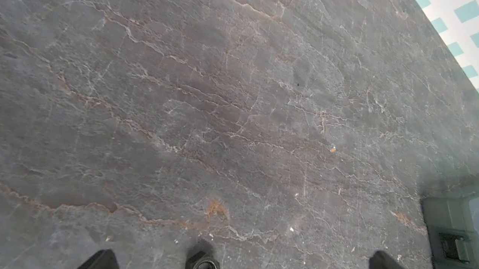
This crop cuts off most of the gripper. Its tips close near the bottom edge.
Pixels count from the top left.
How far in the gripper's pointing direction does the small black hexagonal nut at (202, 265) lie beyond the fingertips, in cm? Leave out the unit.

5.4

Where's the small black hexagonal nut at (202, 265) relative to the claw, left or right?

left

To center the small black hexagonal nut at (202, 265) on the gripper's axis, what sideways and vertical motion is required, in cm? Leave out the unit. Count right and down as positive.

-2.4, 7.3

